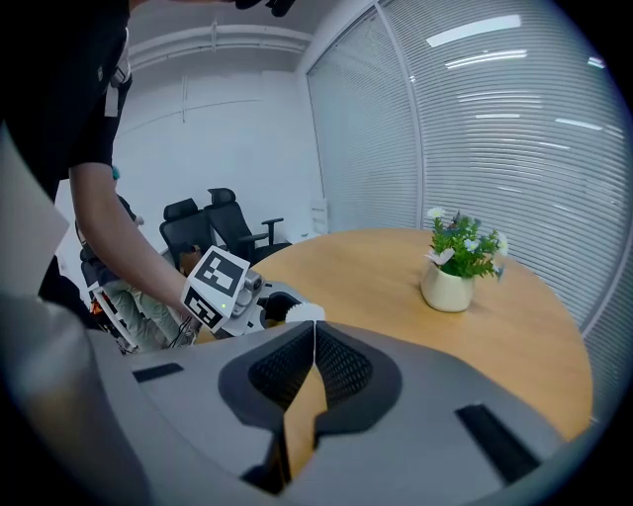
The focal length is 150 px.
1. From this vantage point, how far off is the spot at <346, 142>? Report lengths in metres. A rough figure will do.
The camera is 1.08 metres from the spot at <346, 142>.
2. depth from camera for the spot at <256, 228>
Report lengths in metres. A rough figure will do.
Close to 1.63 metres.
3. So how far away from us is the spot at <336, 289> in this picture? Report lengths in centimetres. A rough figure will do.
Estimated at 36 centimetres.
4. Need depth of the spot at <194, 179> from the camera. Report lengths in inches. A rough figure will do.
Around 47 inches.
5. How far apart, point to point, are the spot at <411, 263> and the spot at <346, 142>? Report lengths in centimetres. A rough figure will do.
That's roughly 114 centimetres.
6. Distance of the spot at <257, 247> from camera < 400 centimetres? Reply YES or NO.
YES
